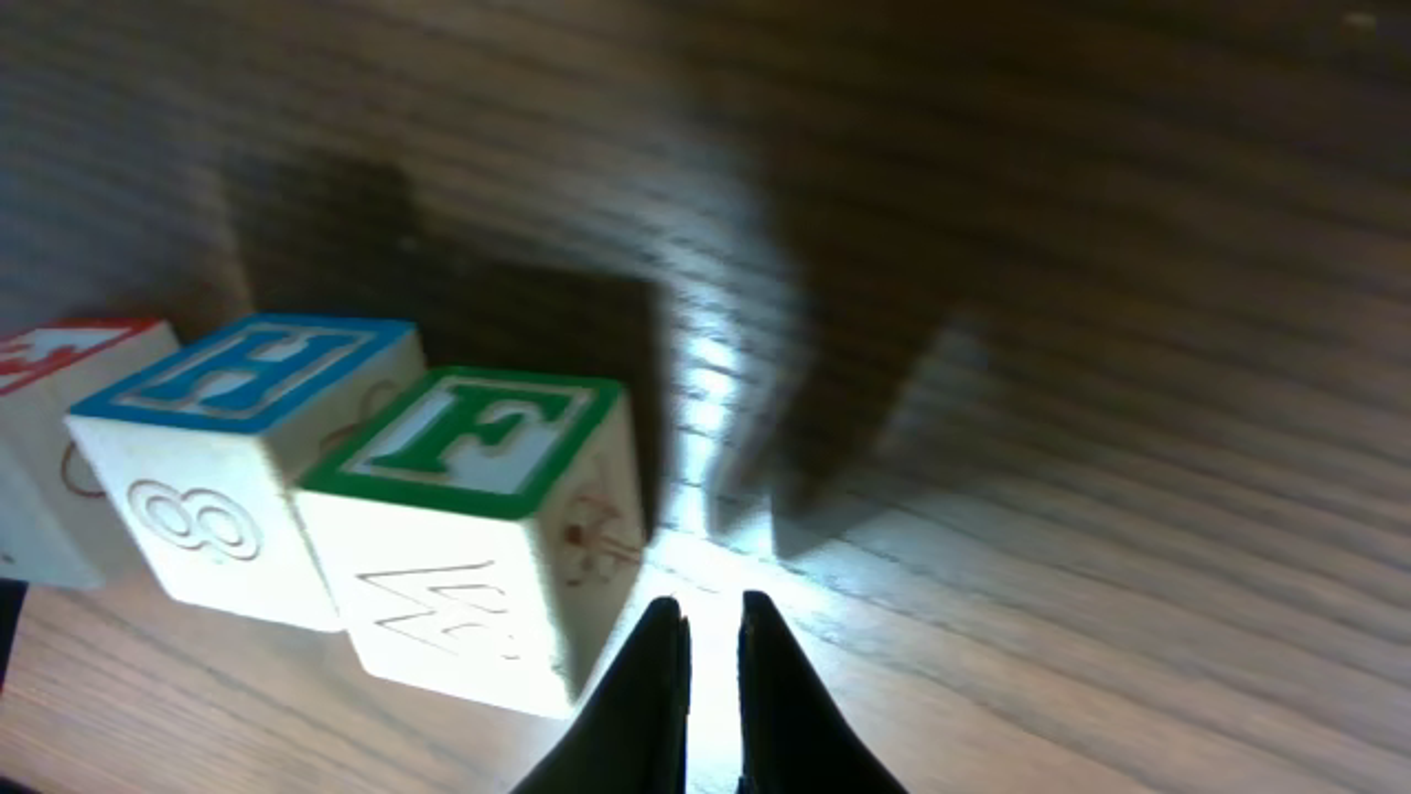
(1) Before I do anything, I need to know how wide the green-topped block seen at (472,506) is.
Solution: The green-topped block seen at (472,506): about 4.2 centimetres.
